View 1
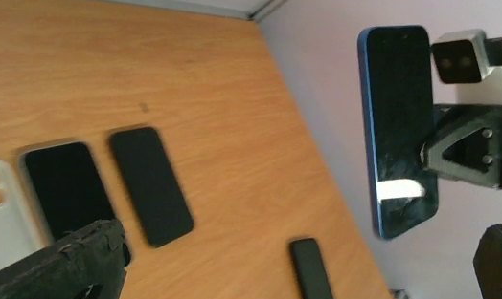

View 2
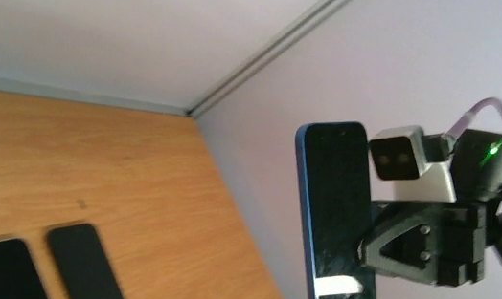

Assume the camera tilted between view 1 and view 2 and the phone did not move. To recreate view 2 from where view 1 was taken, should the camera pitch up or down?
Up.
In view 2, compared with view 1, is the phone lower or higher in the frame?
Lower.
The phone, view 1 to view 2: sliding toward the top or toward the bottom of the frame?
Toward the bottom.
